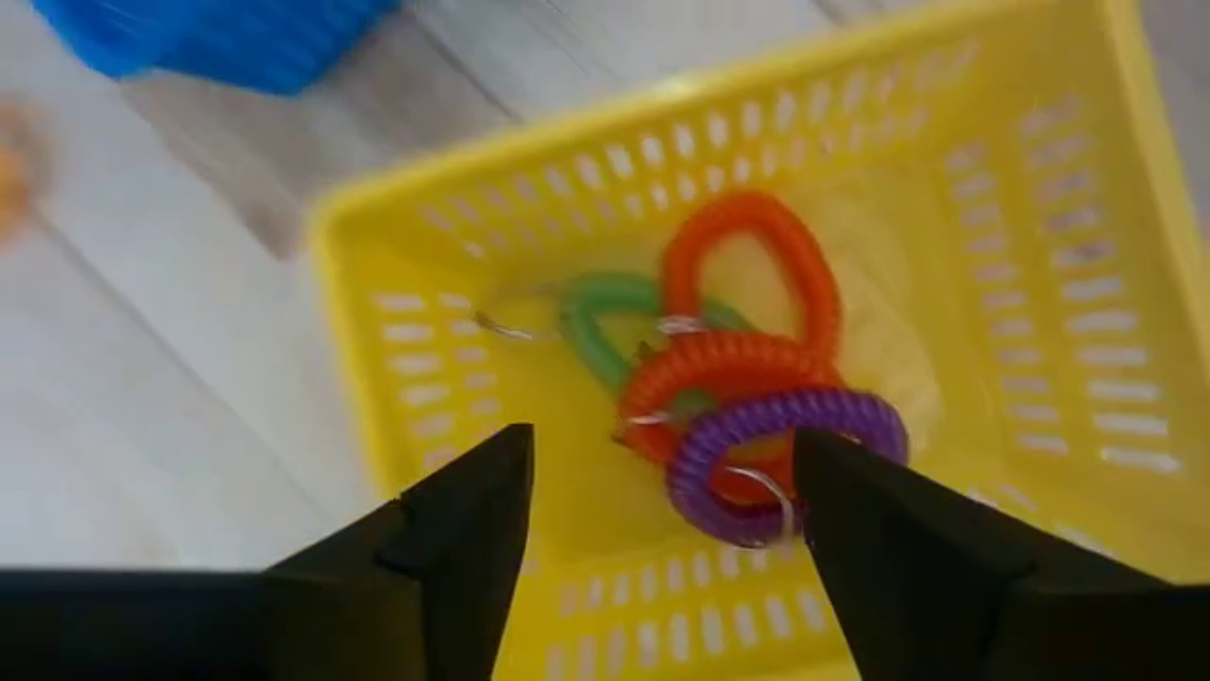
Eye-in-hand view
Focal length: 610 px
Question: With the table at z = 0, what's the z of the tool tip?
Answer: about 6.0 cm

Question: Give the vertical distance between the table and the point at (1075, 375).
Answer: about 2.6 cm

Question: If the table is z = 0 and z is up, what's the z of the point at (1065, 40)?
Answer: about 5.1 cm

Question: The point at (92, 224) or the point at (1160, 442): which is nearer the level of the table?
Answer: the point at (92, 224)

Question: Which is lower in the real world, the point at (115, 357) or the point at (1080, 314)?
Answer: the point at (115, 357)

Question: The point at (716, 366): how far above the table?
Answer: about 3.0 cm

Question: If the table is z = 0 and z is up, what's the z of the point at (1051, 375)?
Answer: about 2.0 cm

